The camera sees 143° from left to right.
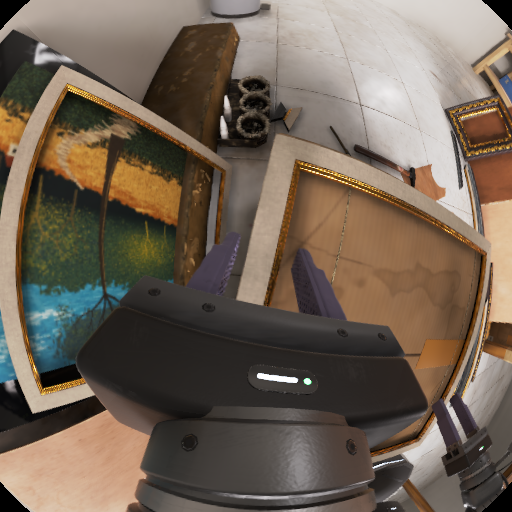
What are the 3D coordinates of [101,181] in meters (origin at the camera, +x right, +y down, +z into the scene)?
(-0.222, -0.107, 0.224)

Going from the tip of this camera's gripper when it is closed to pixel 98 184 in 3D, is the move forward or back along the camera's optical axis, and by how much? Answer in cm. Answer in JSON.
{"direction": "forward", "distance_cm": 3.4}

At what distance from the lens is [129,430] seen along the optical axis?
0.237 meters

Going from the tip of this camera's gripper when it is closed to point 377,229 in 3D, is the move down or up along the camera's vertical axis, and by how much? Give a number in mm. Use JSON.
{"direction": "up", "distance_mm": 26}

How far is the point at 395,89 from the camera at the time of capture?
52.8 centimetres

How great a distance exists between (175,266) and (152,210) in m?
0.125

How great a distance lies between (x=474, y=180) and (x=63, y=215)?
1348mm

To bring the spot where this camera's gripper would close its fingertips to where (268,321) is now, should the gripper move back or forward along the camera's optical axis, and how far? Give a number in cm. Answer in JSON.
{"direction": "back", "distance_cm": 11.7}

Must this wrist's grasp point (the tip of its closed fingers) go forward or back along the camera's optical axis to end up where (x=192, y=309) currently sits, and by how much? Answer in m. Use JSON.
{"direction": "back", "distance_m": 0.121}

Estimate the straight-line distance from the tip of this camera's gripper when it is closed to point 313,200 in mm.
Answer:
72

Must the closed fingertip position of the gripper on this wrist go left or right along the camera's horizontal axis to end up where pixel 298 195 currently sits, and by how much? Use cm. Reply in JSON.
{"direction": "right", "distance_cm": 3.3}

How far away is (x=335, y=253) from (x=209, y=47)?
0.731m

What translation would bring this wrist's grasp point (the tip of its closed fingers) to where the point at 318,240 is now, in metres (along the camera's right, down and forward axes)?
(0.052, -0.012, 0.011)

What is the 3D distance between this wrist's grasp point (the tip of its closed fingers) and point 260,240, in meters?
0.013

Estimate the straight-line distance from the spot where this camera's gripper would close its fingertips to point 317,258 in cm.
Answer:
5.2

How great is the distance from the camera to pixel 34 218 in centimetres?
13.6

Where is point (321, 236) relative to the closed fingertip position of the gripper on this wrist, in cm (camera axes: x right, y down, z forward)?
(5.5, -1.6, 1.1)

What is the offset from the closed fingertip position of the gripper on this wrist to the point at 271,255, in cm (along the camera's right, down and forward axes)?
(0.4, 0.3, -0.6)

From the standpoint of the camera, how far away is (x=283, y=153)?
0.181m

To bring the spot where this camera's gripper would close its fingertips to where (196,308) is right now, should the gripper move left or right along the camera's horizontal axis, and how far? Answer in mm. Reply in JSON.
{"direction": "left", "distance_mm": 30}
